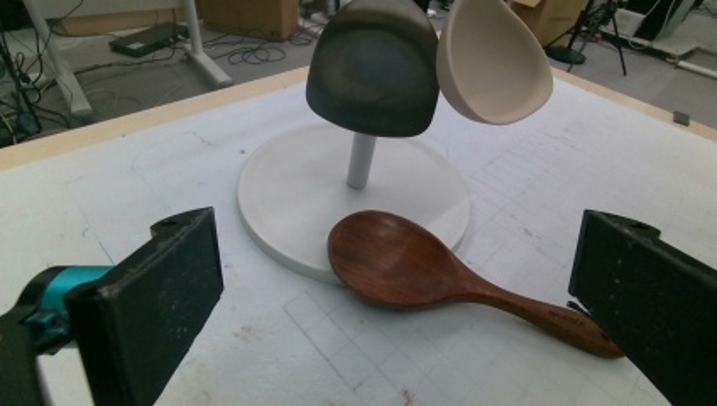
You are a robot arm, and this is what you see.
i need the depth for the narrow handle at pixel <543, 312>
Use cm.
24.8 cm
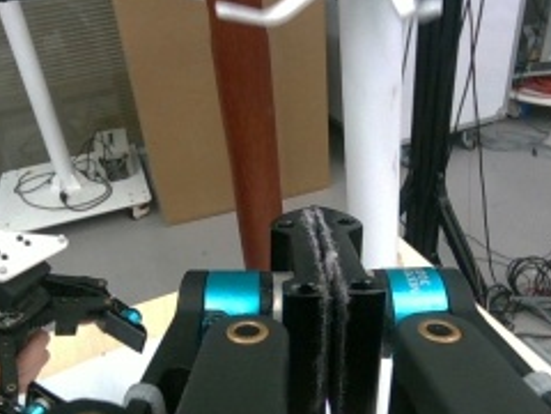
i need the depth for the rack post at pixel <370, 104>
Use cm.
16.2 cm
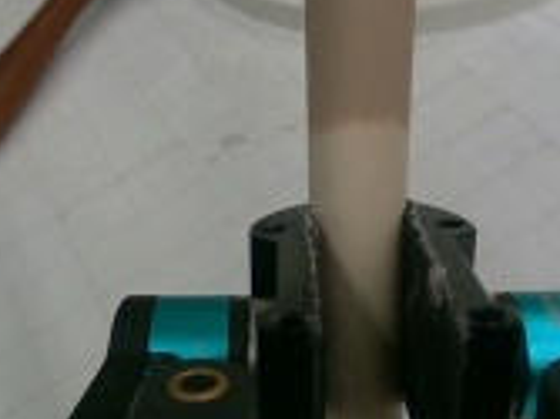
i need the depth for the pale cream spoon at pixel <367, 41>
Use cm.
8.6 cm
